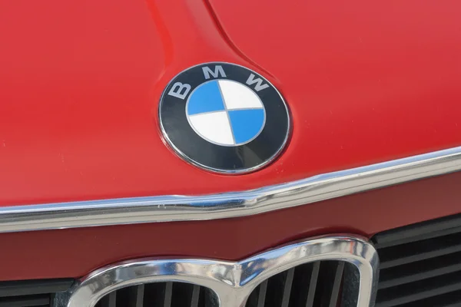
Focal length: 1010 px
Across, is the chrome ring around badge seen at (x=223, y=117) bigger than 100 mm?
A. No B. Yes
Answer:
A. No
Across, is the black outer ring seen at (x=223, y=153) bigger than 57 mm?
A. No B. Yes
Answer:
B. Yes
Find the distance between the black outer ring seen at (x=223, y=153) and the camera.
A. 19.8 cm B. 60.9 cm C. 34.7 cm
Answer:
B. 60.9 cm
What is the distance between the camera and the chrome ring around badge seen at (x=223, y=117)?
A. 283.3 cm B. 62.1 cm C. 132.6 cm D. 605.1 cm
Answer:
B. 62.1 cm
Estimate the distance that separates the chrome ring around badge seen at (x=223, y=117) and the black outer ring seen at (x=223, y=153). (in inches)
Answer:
1.0 in.
